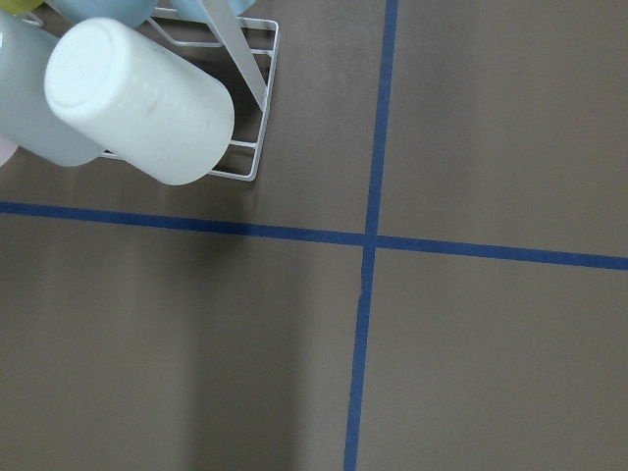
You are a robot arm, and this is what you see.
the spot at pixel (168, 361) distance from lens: 0.37 meters
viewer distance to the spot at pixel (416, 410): 0.35 meters
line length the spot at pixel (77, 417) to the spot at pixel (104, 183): 0.19 meters
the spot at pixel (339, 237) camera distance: 0.37 meters
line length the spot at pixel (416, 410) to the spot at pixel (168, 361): 0.20 meters
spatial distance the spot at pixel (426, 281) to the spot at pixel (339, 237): 0.08 meters
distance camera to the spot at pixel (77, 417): 0.37 meters
